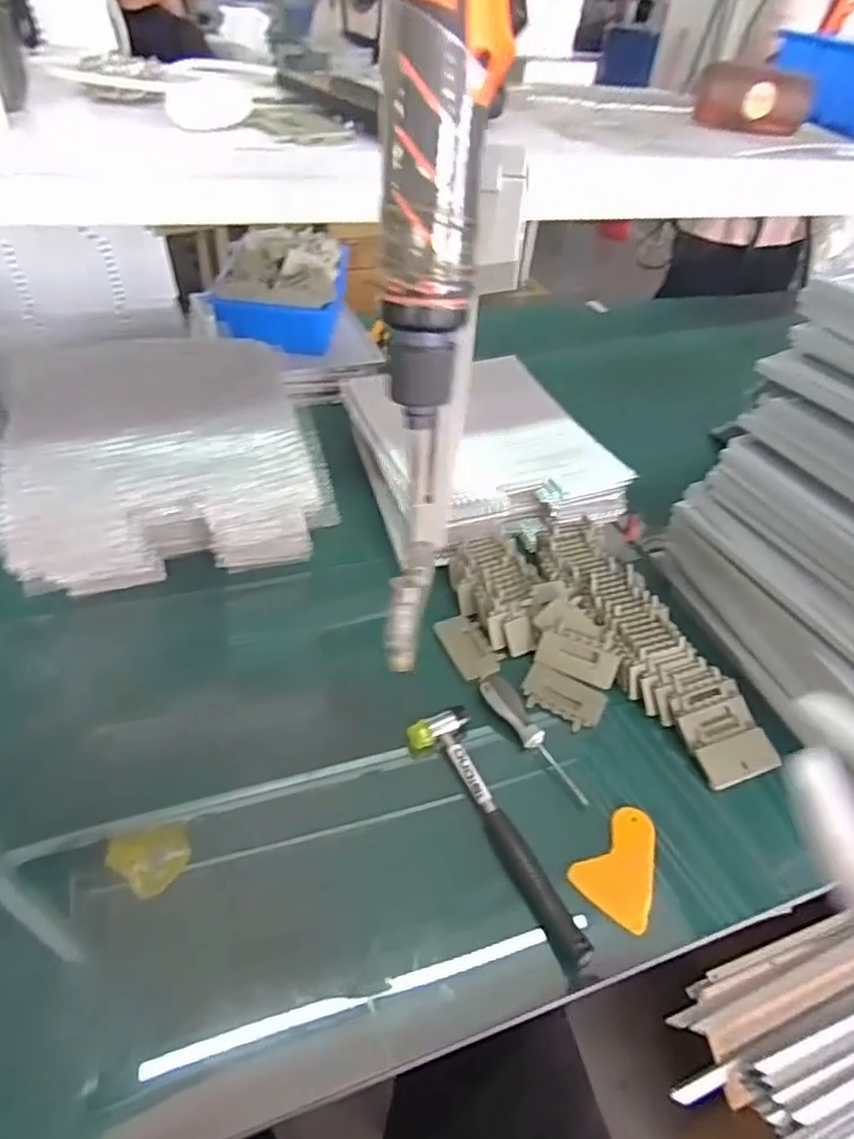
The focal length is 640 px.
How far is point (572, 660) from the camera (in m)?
0.708
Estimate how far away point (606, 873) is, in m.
0.571
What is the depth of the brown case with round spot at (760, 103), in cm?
60.0
